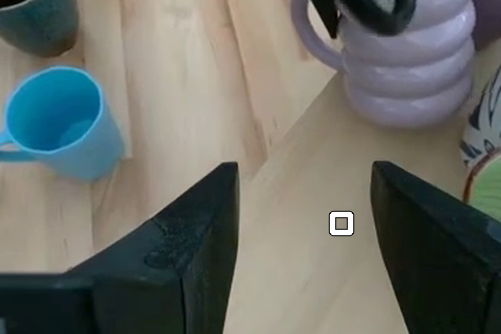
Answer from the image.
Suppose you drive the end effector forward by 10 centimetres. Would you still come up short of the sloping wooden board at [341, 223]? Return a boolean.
True
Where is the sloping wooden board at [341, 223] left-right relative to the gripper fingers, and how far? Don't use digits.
Four centimetres right
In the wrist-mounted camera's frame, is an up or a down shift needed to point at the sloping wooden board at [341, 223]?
Down
